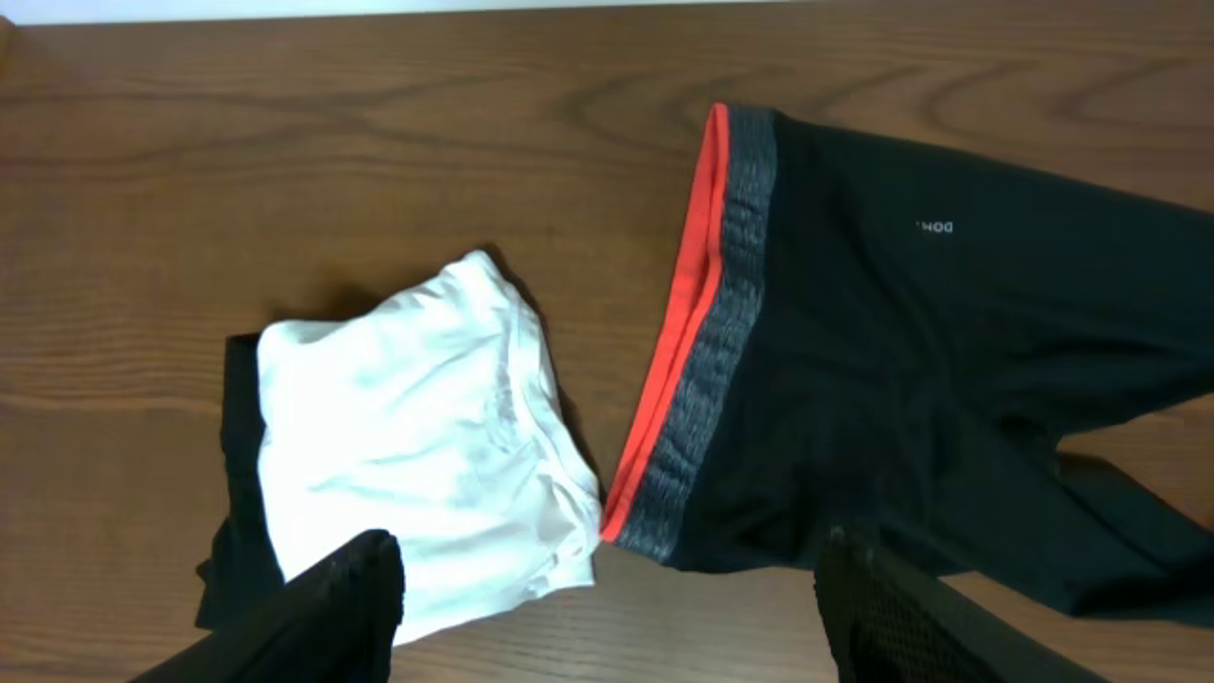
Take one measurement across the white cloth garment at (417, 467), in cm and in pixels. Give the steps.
Real size ≈ 20.6 cm
Edge pixels: (364, 318), (472, 620)
Apparent size = sqrt((472 - 364)^2 + (620 - 318)^2) = 321 px
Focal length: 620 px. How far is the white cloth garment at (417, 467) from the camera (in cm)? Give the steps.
Distance = focal length * real size / apparent size = 620 * 20.6 / 321 = 39.8 cm
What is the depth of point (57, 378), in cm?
49.3
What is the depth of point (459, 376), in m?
0.41
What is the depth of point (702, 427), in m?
0.45
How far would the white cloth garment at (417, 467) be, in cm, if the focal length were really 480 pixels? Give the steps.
Distance = focal length * real size / apparent size = 480 * 20.6 / 321 = 30.8 cm
